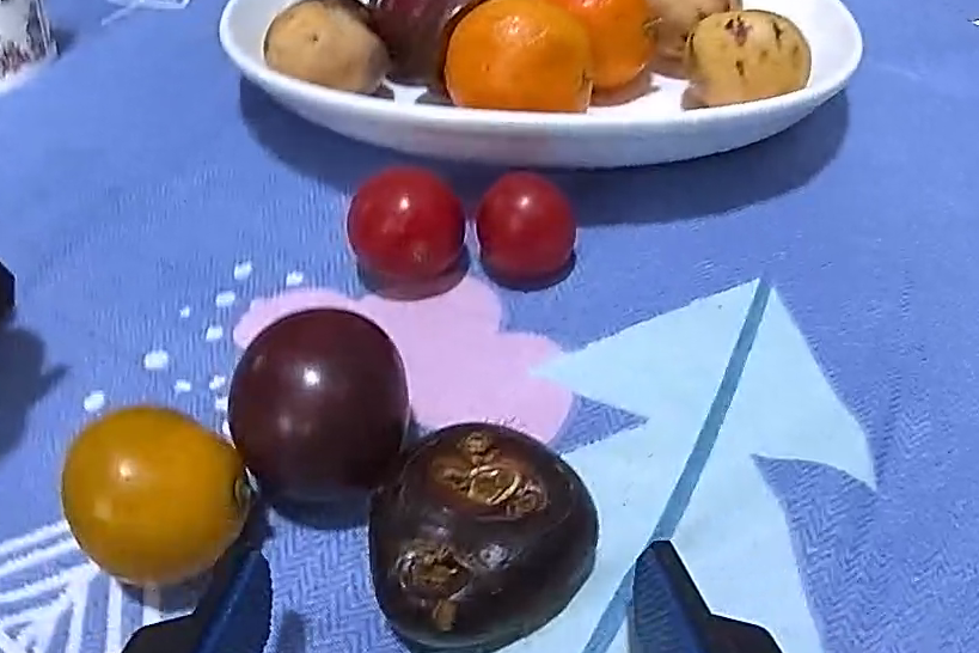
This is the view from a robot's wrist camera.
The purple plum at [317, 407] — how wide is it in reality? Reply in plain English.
To fit around the purple plum at [317, 407], the fingers should spread 4 cm.

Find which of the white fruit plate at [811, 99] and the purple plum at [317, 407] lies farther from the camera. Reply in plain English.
Between the white fruit plate at [811, 99] and the purple plum at [317, 407], the object deeper in the scene is the white fruit plate.

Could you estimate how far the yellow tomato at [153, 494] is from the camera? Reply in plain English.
The yellow tomato at [153, 494] lies at roughly 13 cm from the camera.

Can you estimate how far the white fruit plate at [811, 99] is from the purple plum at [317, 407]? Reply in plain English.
The estimated distance from the white fruit plate at [811, 99] to the purple plum at [317, 407] is 17 cm.

